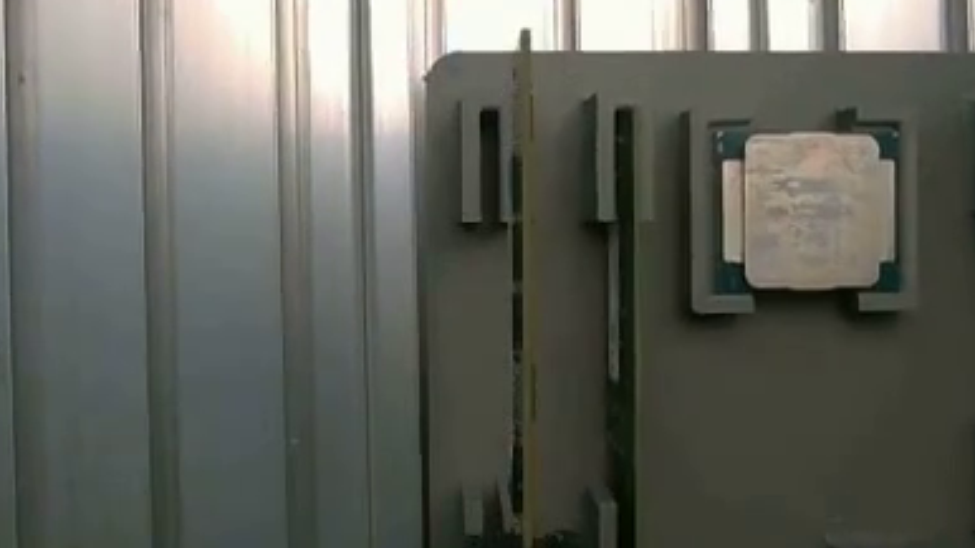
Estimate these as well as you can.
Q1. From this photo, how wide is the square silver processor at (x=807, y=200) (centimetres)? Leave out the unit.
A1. 4.8

